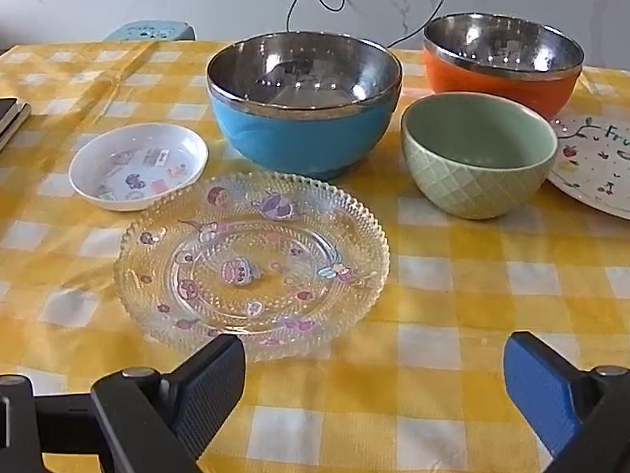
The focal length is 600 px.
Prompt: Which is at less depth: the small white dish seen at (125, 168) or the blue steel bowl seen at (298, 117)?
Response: the blue steel bowl

